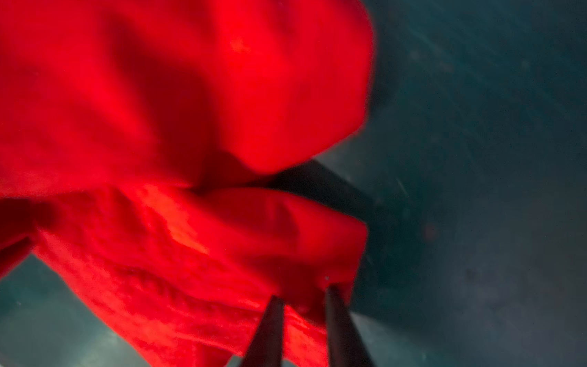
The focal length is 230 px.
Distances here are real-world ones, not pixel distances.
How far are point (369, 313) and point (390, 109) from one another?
0.08m

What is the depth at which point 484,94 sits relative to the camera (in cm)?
6.4

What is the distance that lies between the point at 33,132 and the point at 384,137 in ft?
0.33

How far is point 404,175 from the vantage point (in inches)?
3.05

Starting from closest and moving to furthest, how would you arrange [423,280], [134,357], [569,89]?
[569,89], [423,280], [134,357]

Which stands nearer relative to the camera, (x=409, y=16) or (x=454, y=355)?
(x=409, y=16)

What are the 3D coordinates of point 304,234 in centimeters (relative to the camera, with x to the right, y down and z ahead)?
(0.4, 1.7, 8.5)

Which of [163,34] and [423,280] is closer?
[163,34]

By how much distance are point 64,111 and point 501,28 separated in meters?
0.12

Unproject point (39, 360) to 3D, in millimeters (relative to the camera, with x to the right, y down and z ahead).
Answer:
(-212, 138, 210)

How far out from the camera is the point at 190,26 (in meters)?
0.06

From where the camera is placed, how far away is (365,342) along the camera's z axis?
101 millimetres

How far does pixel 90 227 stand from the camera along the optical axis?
91mm

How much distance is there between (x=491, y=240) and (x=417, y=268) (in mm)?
25

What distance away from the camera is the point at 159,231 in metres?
0.09

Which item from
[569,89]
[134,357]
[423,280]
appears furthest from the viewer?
[134,357]

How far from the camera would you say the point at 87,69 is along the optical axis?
0.06m

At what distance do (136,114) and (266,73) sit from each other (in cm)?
3.7

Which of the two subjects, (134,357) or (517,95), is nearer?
(517,95)

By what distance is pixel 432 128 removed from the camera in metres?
0.07

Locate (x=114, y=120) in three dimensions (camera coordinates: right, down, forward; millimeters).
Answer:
(-49, -16, 64)

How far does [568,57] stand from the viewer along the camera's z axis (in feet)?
0.19

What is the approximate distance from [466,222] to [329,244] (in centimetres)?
4.6
